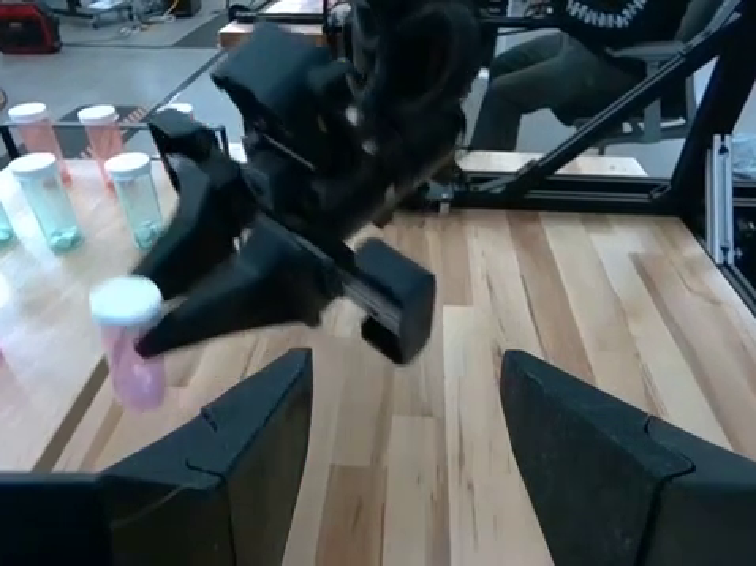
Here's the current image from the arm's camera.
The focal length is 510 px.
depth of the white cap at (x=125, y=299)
8.1 in.
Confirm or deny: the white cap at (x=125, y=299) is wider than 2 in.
No.
